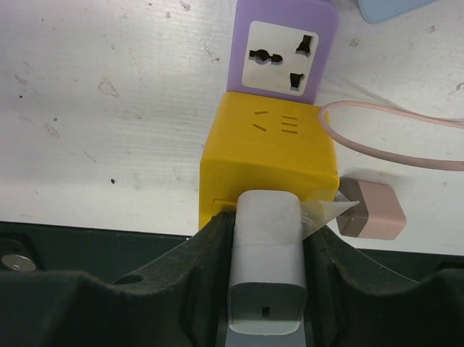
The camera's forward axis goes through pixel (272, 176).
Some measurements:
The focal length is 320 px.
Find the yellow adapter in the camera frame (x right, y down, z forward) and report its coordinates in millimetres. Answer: [-1, -10, 134]
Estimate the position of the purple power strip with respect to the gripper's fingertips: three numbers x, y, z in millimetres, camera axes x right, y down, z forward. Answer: [19, -93, -2]
